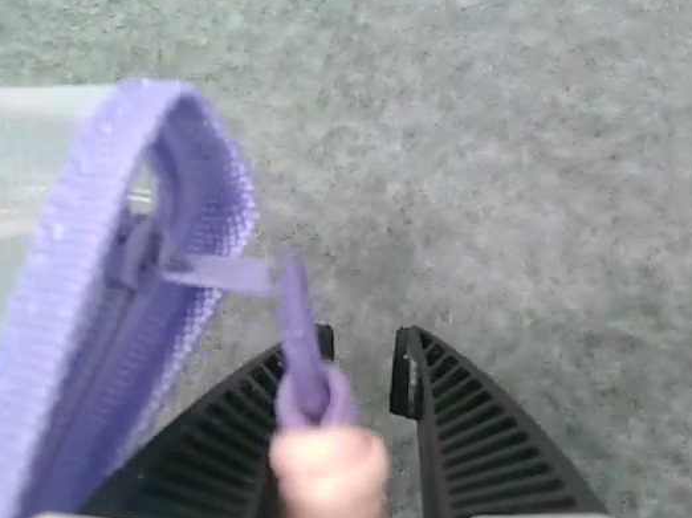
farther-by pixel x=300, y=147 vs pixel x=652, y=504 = 5.5cm
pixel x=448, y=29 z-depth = 24.7cm
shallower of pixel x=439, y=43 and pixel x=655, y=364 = pixel x=655, y=364
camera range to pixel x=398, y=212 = 20.5cm
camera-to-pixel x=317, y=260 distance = 19.6cm
